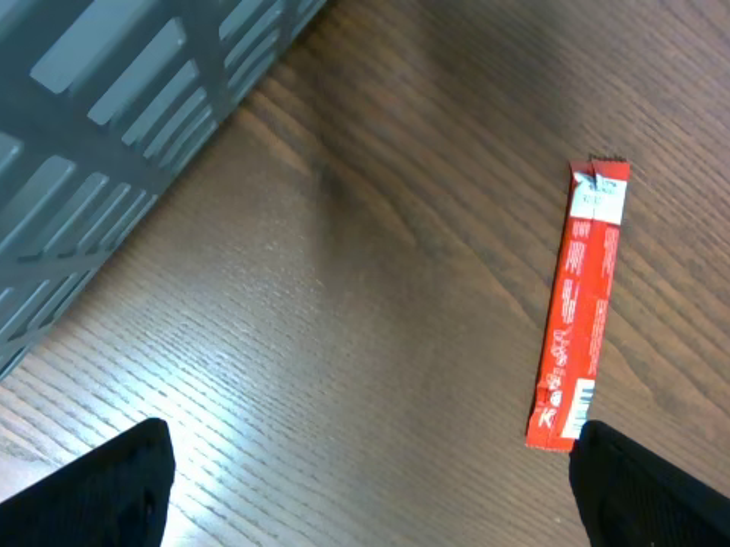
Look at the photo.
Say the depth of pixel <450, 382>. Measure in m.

0.258 m.

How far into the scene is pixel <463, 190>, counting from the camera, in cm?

25.8 cm.

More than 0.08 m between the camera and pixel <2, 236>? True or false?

True.

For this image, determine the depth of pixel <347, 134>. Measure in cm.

25.0 cm.

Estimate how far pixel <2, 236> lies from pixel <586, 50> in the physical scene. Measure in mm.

280 mm.

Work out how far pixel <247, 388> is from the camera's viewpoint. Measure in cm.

24.5 cm.

